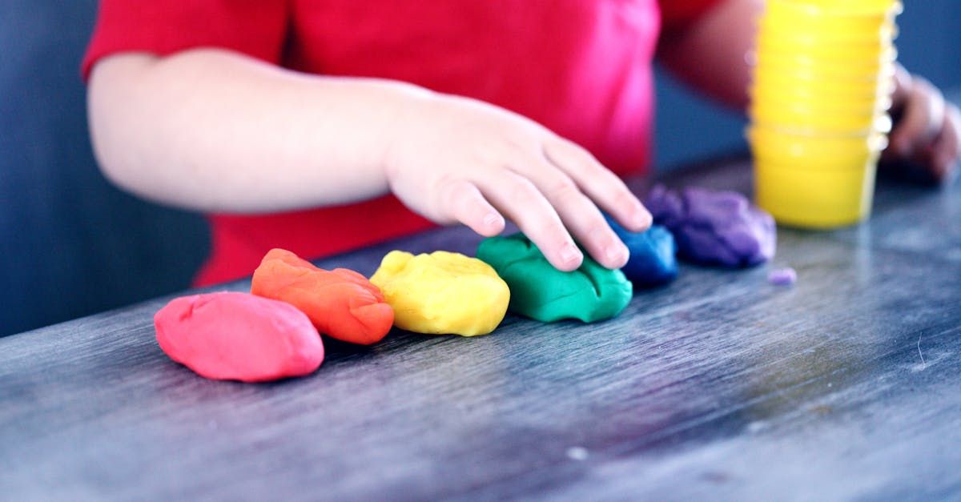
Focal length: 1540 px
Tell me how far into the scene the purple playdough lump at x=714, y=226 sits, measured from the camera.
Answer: About 60.2 centimetres.
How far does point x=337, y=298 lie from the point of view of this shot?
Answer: About 50.9 centimetres.
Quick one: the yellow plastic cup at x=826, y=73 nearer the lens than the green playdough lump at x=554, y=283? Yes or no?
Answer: no
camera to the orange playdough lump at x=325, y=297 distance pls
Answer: It's 51.0 centimetres away.
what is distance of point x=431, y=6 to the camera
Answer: Roughly 70.3 centimetres.
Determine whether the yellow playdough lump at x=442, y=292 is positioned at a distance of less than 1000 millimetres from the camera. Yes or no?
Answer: yes
